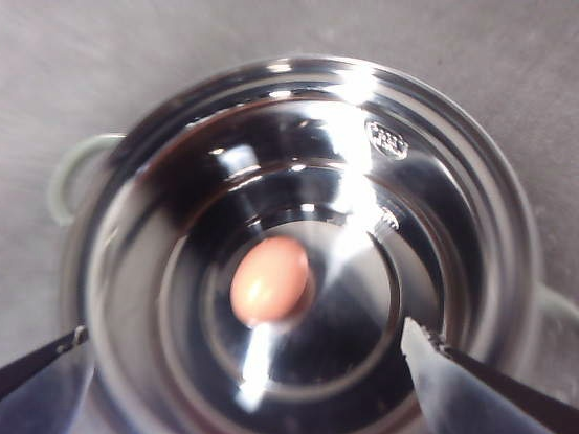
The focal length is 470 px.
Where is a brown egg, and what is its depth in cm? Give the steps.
Location: (270, 279)
Edges: (243, 321), (296, 242)
Apparent size = √((296 - 243)² + (321 - 242)²) = 95 px
Actual size ≈ 5.8 cm
Depth = focal length × actual size / apparent size = 470 × 5.8 / 95 = 28.7 cm
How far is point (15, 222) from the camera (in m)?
0.445
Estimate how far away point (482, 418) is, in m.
0.094
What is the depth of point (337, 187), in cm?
30.6
